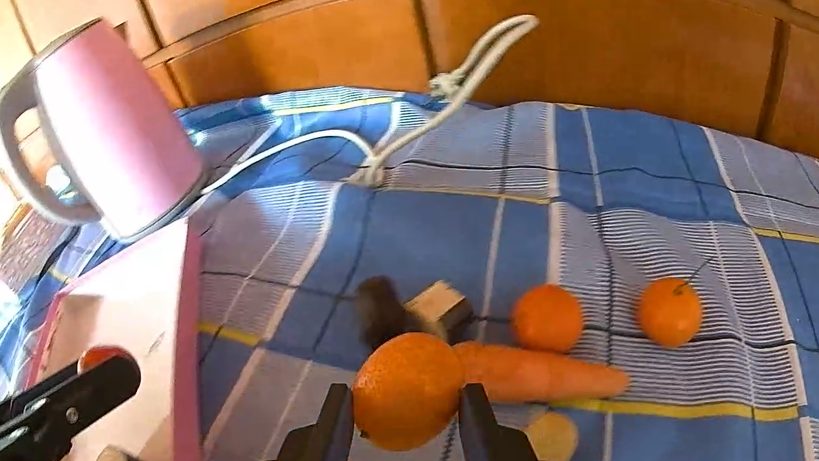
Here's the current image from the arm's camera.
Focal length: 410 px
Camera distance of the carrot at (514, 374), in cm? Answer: roughly 18.3 cm
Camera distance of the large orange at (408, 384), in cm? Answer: roughly 11.2 cm
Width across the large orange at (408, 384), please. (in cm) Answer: roughly 3.0 cm
